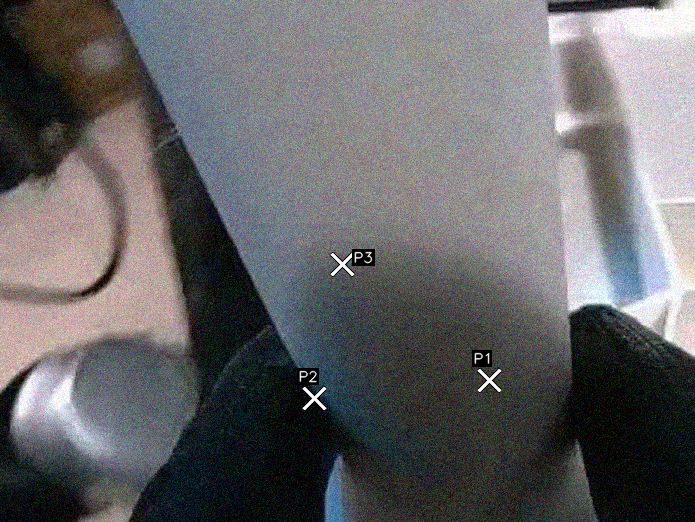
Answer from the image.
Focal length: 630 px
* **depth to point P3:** 2.6 in.
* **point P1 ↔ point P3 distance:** 1.0 in.
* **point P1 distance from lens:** 3.0 in.
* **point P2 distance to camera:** 3.4 in.
